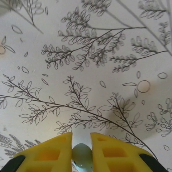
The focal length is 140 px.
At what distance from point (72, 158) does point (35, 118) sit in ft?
0.122

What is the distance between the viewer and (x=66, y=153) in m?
0.064

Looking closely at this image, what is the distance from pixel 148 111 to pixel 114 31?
6.0 cm

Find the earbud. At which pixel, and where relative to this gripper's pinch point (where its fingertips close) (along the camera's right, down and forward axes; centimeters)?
[81,154], offset (0.0, 0.8, -0.5)

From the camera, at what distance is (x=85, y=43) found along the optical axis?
8.3 centimetres

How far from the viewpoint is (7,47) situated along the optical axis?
0.264ft

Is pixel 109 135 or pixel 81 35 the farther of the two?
pixel 109 135

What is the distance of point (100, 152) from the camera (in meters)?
0.066

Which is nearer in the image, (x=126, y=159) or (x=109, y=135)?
(x=126, y=159)

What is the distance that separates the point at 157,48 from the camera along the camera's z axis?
0.288 feet

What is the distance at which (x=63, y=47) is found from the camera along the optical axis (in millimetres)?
83

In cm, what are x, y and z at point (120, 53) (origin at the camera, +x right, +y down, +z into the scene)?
(2.1, -2.0, 8.7)

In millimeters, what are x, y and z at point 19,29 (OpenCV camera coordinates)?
(-38, -32, 78)

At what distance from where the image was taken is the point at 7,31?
0.078 meters

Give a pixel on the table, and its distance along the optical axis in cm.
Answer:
(114, 53), 8.7 cm

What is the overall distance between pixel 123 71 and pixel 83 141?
0.197ft

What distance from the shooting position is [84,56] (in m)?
0.086

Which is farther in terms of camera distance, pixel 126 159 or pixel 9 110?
pixel 9 110
